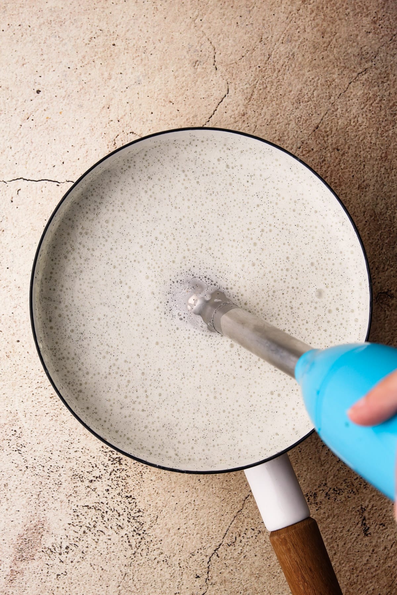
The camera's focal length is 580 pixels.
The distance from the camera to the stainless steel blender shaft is 370 millimeters.
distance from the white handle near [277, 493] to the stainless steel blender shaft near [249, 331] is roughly 173 millimeters
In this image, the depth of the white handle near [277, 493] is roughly 470 millimeters.
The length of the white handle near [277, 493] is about 54 millimeters.
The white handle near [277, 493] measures 38 millimeters across.
